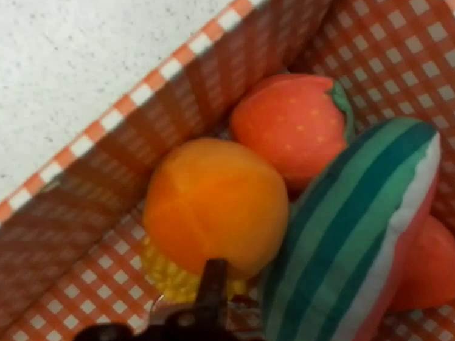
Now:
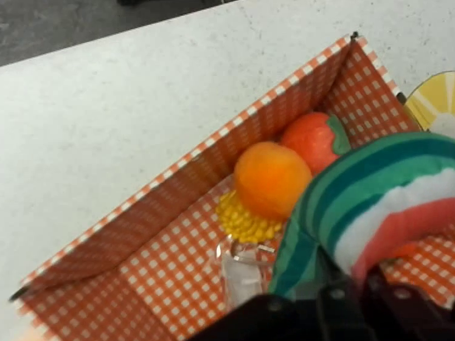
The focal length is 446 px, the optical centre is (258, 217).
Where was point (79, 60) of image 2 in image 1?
out of view
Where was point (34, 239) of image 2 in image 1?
out of view
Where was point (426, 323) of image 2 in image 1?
on the gripper
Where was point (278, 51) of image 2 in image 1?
out of view
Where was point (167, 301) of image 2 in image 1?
out of view
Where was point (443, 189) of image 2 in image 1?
moved
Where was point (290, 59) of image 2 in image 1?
out of view
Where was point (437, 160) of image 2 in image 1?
moved
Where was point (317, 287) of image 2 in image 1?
on the gripper
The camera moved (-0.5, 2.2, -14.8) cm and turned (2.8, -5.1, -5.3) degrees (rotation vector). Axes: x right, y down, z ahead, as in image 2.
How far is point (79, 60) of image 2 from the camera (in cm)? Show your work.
In image 1: out of view, so can't triangulate
Depth by eye ≈ 34.2 cm
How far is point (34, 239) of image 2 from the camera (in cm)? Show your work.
In image 1: out of view, so can't triangulate
Depth by eye ≈ 36.1 cm
